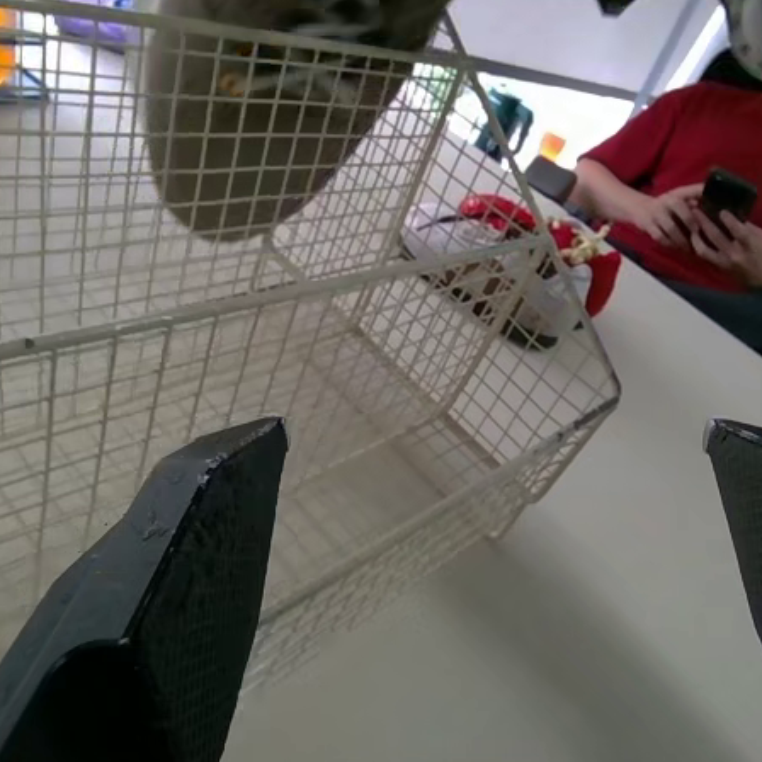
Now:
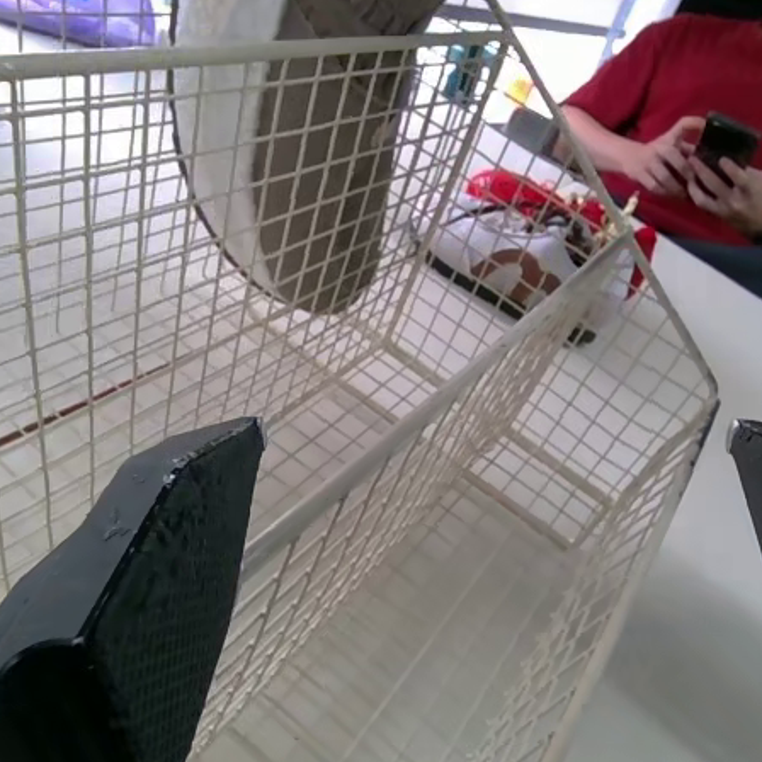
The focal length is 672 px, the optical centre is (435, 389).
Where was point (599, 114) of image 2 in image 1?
[616, 169]
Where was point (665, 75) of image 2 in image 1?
[682, 137]
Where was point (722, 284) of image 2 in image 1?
[701, 324]
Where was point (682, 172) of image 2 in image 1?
[688, 224]
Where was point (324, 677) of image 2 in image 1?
hidden
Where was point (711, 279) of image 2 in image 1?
[692, 318]
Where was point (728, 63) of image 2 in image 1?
[742, 130]
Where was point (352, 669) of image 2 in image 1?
hidden
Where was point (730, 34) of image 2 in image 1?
[745, 103]
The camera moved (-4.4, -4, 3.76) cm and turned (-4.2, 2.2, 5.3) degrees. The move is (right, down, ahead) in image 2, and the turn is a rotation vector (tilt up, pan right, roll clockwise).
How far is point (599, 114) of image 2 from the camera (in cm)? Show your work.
In image 1: (616, 169)
Lens distortion: small
Without the rotation = (616, 169) rotated by (4.2, -2.2, -5.3) degrees = (570, 100)
Shift in x = 570 - 599 = -29 px
Pixels from centre = 570 - 435 = 135 px
Depth = (focal length * move right - pixels from centre * move ahead) / shift = (672 * (-4.4) - 135 * 3.76) / (-29) = (-2956.8 - 507.6) / (-29) = -3464.4 / (-29) = 119.5 cm
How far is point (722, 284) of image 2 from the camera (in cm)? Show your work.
In image 1: (701, 324)
Lens distortion: small
Without the rotation = (701, 324) rotated by (4.2, -2.2, -5.3) degrees = (665, 252)
Shift in x = 665 - 722 = -57 px
Pixels from centre = 665 - 435 = 230 px
Depth = (focal length * move right - pixels from centre * move ahead) / shift = (672 * (-4.4) - 230 * 3.76) / (-57) = (-2956.8 - 864.8) / (-57) = -3821.6 / (-57) = 67.0 cm
